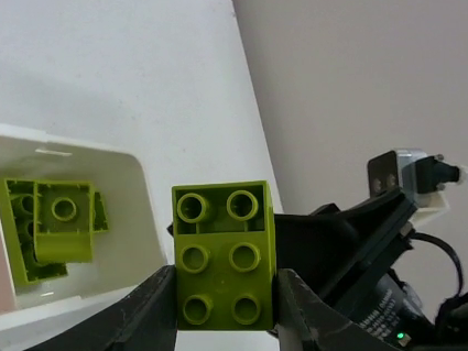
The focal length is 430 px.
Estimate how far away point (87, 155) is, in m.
0.28
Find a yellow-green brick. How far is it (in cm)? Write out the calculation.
Pixel: (222, 254)
Endpoints: (221, 184), (227, 330)
Span in pixels = sqrt((227 - 221)**2 + (330 - 184)**2) = 146 px
Real span ~ 4.8 cm
Depth = focal length * real span / span in pixels = 430 * 4.8 / 146 = 14.1 cm
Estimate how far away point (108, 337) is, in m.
0.09
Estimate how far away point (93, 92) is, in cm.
37.1
